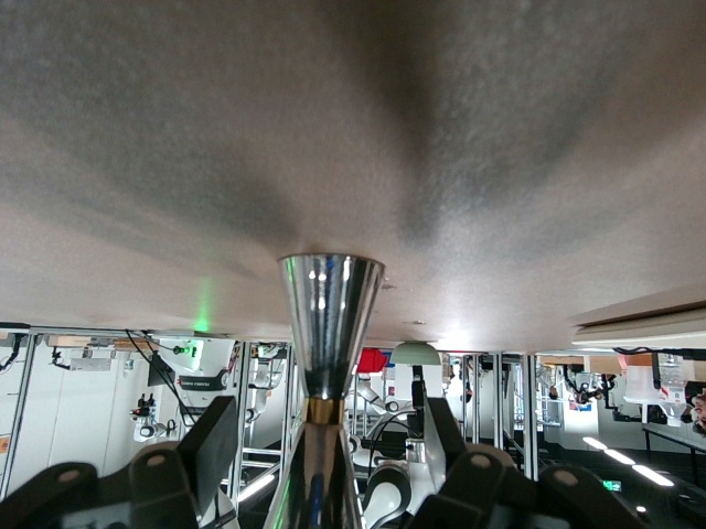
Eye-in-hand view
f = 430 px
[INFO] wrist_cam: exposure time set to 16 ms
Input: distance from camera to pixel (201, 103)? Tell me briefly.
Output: I'd estimate 5.8 centimeters.
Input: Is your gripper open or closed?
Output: It is open.
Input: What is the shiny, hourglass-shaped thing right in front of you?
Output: It is a metal jigger, the kind used to measure drinks.
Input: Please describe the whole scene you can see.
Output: The view is upside down, with a pale grey tabletop filling the upper part and a shiny jigger standing on it between my dark gripper fingers. Red and green objects sit further back near the table's edge. Behind them is a lab-like room with metal frames, white robotic equipment and bright strip lights.
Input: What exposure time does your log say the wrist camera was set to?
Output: The log says the exposure time was set to 16 ms.
